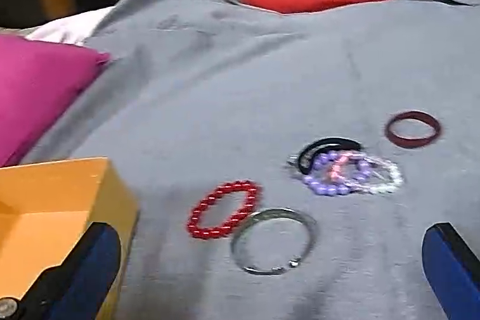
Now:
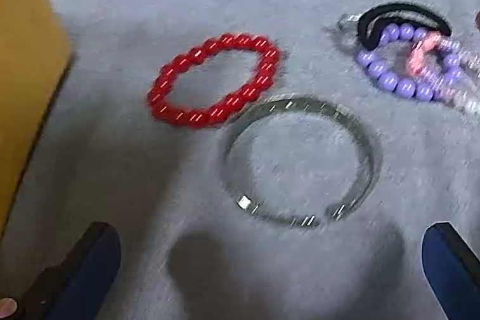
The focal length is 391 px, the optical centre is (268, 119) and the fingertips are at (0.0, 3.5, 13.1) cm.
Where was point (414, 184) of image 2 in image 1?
[338, 241]
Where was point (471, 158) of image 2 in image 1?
[376, 220]
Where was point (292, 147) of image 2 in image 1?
[269, 237]
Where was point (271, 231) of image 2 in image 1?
[262, 279]
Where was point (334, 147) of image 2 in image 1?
[292, 232]
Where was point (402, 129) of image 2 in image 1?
[330, 214]
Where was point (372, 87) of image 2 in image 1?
[312, 194]
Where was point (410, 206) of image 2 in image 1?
[336, 253]
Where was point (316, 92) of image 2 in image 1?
[279, 205]
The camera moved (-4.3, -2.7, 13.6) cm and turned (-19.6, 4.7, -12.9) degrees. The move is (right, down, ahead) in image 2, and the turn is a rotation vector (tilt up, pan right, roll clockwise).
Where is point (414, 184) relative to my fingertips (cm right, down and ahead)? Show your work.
In image 1: (338, 241)
Lens distortion: small
Corrected for the turn = (338, 241) rotated by (19.6, -4.7, 12.9) degrees = (290, 112)
Shift in x = 290 − 414 = -124 px
Pixels from centre = 290 − 268 = 22 px
Depth = (focal length × move right − pixels from centre × move ahead) / shift = (391 × (-4.3) − 22 × 13.6) / (-124) = (-1681.3 − 299.2) / (-124) = -1980.5 / (-124) = 16.0 cm
Right of the camera ≈ 6.3 cm
Down from the camera ≈ 2.8 cm
From the fingertips = (right, down, depth) − fingertips = (6.3, 2.8, 16.0) − (0.0, 3.5, 13.1) = (6.3, -0.7, 2.9) cm
Would closing now pinch that exact spot? no
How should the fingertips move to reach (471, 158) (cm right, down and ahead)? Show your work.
In image 1: (376, 220)
Lens distortion: too large to triangulate
Depth ≈ 16.1 cm
Right of the camera ≈ 9.3 cm
Down from the camera ≈ 1.7 cm
From the fingertips = (right, down, depth) − fingertips = (9.3, 1.7, 16.1) − (0.0, 3.5, 13.1) = (9.3, -1.8, 3.0) cm
Would closing now pinch that exact spot? no
